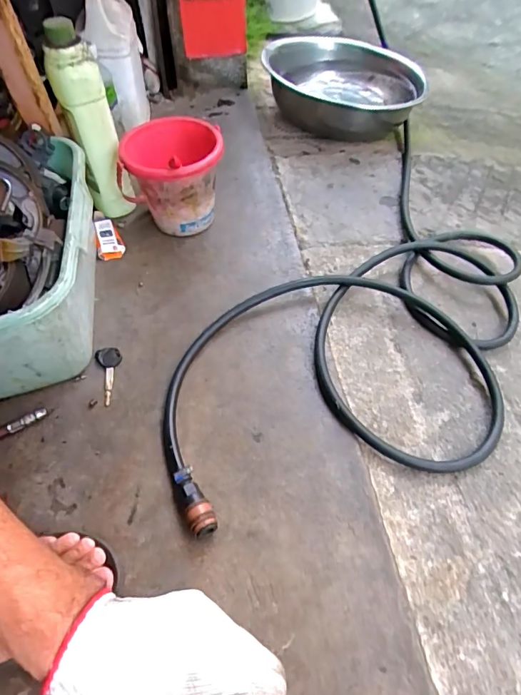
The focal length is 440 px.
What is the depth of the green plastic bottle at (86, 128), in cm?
63.9
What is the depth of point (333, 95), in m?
0.860
